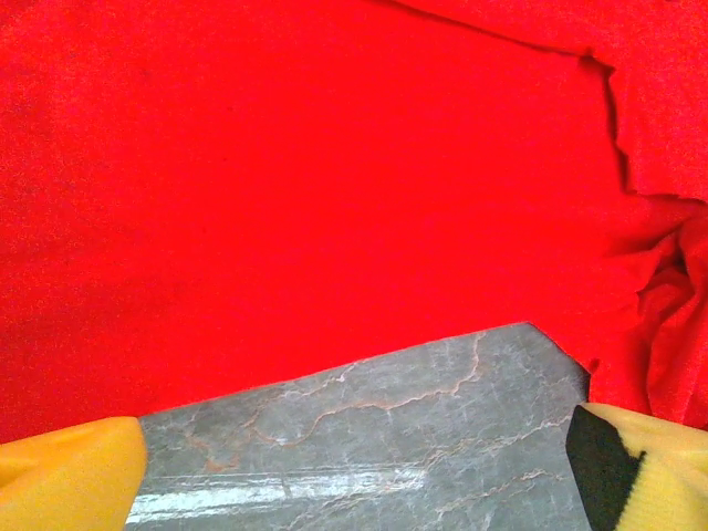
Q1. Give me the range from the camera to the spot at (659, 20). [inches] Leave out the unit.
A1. 12.9

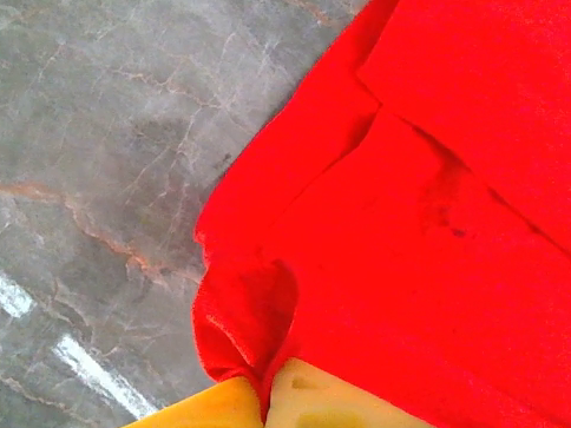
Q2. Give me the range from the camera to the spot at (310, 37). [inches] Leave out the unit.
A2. 7.9

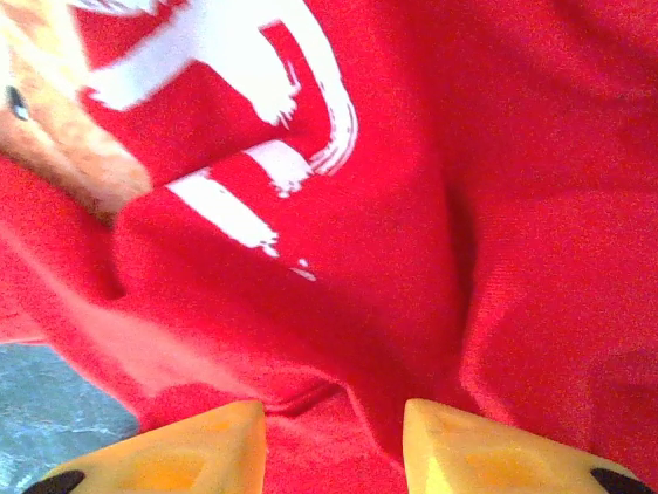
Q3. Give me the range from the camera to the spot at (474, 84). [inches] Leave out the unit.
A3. 3.4

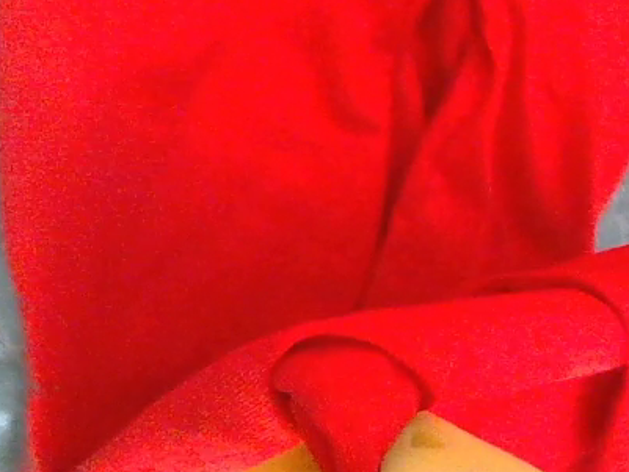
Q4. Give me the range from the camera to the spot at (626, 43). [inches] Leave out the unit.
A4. 8.5

